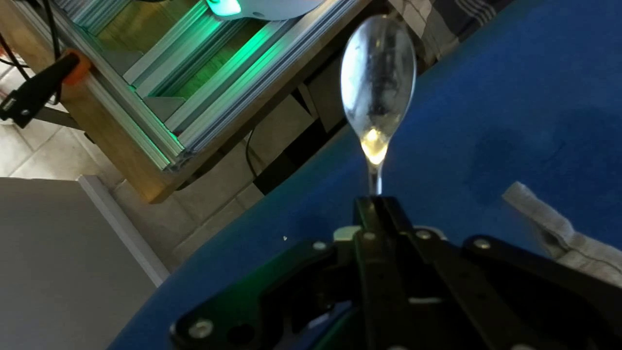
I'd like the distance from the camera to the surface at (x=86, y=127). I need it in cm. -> 42.4 centimetres.
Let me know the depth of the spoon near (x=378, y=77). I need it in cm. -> 16.3 centimetres.
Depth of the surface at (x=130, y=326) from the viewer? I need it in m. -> 0.328 metres.
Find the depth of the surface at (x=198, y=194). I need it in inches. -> 47.2 inches.
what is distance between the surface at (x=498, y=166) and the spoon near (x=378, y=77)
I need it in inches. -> 7.6 inches.
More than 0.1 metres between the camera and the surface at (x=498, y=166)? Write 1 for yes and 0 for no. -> 1
